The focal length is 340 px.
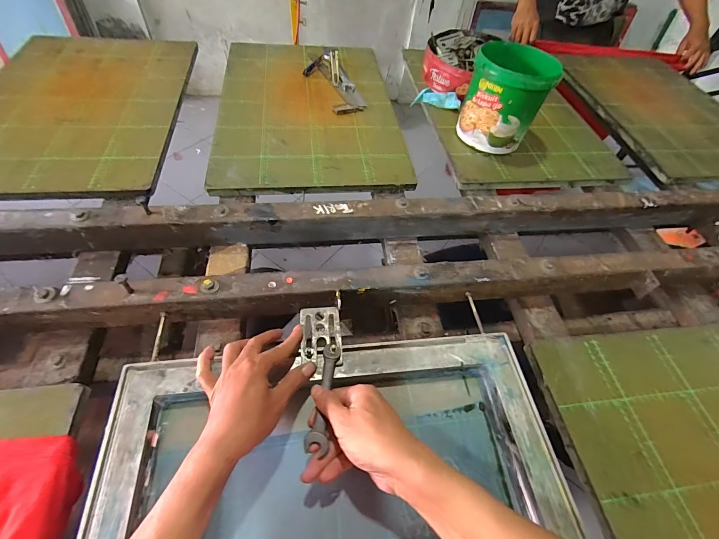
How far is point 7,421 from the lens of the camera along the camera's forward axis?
1.263 ft

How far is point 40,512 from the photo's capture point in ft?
1.098

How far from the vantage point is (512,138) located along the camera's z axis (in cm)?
71.3

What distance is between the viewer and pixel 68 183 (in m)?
0.643

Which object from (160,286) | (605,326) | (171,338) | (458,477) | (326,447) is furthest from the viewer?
(605,326)

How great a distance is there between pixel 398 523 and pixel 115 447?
0.991 ft

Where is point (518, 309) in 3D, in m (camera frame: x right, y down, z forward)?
(0.256, 0.064, 0.551)

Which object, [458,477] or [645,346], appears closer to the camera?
[458,477]

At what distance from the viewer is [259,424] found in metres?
0.328

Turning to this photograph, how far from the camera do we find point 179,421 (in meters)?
0.394

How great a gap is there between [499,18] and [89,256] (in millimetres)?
2480

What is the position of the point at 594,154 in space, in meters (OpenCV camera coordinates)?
(0.541, -0.264, 0.793)

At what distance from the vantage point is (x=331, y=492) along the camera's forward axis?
1.201 feet

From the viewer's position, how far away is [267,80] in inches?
33.18

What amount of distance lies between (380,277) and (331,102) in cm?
52.1

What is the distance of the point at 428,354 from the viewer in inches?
17.36

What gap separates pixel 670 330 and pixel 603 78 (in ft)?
3.136

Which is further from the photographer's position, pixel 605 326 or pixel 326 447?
pixel 605 326

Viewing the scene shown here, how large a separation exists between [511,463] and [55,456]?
49.4 centimetres

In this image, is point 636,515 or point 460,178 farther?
point 460,178

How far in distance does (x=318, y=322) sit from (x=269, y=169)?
14.11 inches

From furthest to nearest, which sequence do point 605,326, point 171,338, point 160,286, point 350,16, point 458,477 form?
1. point 350,16
2. point 605,326
3. point 171,338
4. point 160,286
5. point 458,477

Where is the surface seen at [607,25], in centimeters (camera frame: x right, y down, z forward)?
(92.2, -90.8, 127.7)
